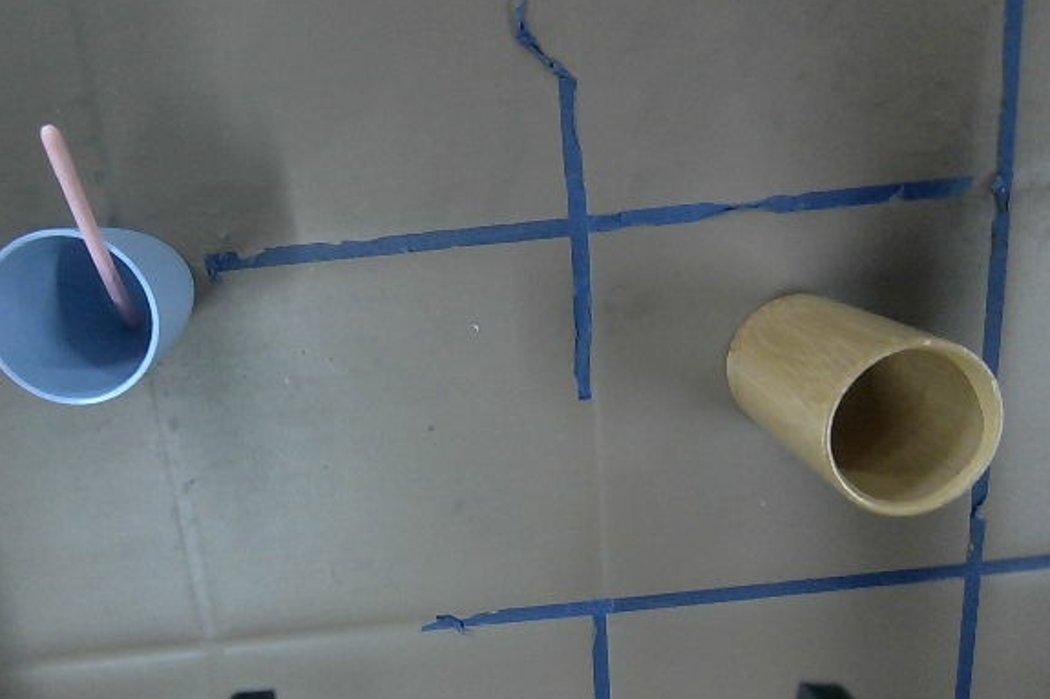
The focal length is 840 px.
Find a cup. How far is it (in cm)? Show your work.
Position in the image: (886, 406)
Edges: (727, 360), (991, 455)
Span in the image = √((991 − 727)² + (455 − 360)²) = 281 px
Physical span ≈ 14.3 cm
Depth = focal length × physical span / span in the image = 840 × 14.3 / 281 = 42.7 cm
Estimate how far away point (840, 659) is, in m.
0.55
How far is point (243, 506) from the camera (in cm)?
50.7
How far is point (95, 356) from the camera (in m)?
0.43
